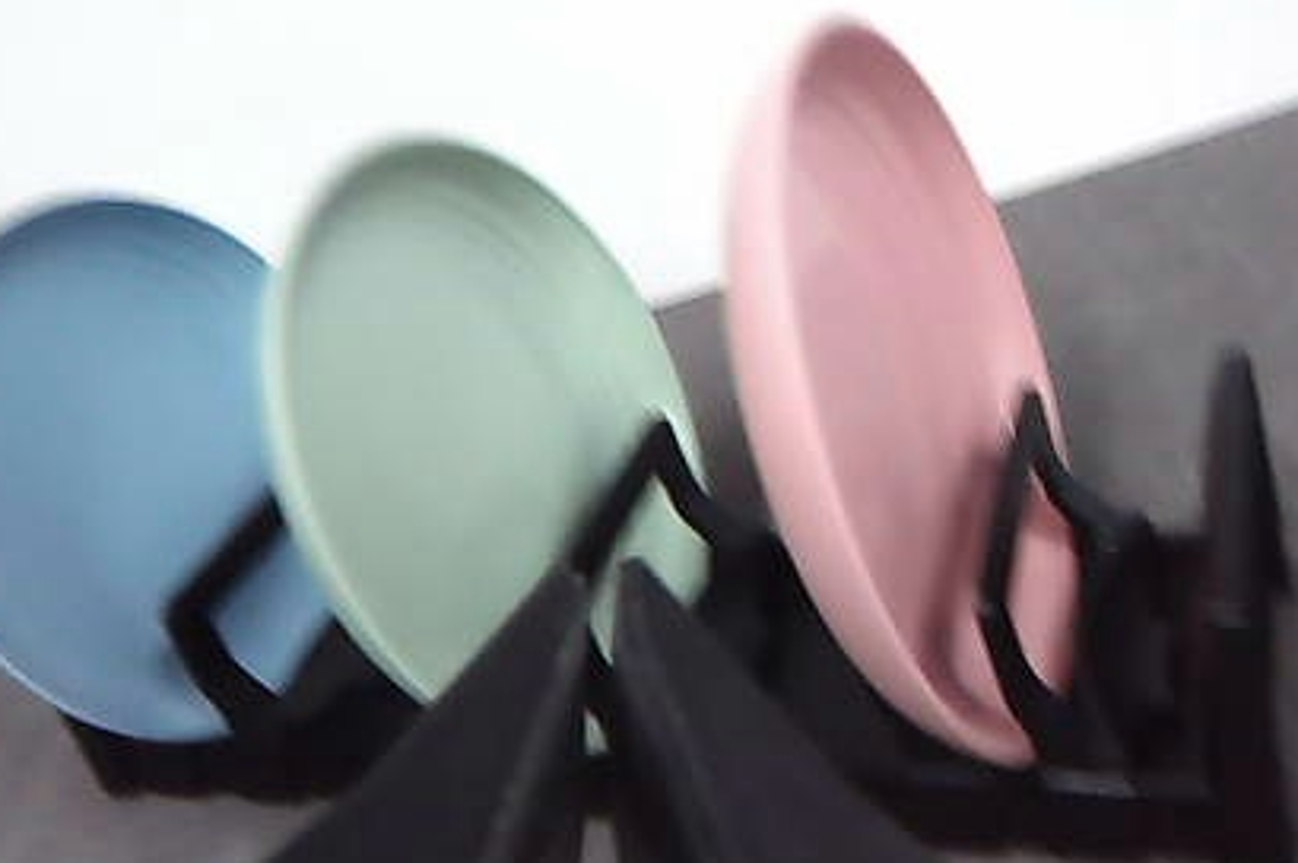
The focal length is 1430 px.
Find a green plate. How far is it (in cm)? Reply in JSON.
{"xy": [471, 369], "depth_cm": 48.4}
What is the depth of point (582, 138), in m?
0.759
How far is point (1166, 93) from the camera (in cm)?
75.6
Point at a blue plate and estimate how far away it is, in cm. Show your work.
Pixel: (80, 429)
Edge pixels: (43, 695), (129, 204)
Span in pixels = sqrt((129 - 43)^2 + (695 - 204)^2) = 498 px
Physical span ≈ 18.3 cm
Depth = focal length * physical span / span in pixels = 1430 * 18.3 / 498 = 52.5 cm
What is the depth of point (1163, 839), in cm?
36.1
